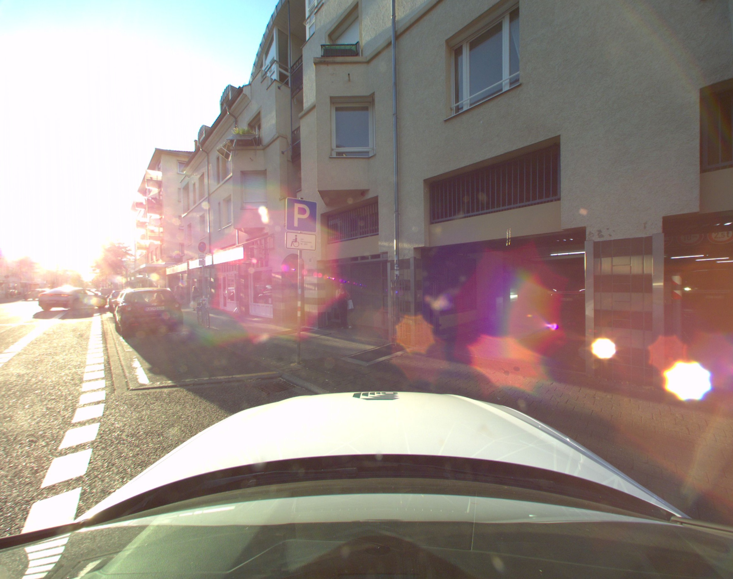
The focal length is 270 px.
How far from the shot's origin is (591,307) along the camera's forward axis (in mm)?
4163

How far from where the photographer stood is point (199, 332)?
937 cm

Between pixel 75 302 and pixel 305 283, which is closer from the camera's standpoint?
pixel 305 283

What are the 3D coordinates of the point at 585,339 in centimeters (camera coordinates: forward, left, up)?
(421, -329, -79)

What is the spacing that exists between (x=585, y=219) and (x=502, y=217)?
4.26 feet

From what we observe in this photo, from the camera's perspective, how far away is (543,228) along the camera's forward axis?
475 centimetres

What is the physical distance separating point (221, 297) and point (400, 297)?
14559 millimetres

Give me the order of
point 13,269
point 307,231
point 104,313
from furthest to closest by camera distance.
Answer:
point 13,269, point 104,313, point 307,231

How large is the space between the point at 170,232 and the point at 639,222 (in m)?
37.6

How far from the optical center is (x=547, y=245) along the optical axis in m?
5.86

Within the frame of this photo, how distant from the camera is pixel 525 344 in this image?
20.6 ft

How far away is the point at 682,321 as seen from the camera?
8333mm

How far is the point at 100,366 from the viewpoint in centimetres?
553

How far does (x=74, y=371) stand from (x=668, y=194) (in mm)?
10125

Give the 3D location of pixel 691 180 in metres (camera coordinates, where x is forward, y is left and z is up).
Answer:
(3.49, -4.08, 1.35)

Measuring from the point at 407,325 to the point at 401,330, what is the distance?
0.68ft

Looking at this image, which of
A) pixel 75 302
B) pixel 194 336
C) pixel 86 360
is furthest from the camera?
pixel 75 302

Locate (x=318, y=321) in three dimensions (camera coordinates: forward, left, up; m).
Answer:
(9.37, 1.80, -1.15)

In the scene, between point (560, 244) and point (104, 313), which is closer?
point (560, 244)

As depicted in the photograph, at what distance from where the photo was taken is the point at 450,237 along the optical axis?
599 cm

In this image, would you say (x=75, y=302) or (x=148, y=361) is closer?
(x=148, y=361)

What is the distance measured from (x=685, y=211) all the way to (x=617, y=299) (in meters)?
1.30

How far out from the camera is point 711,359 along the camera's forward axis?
15.8 ft
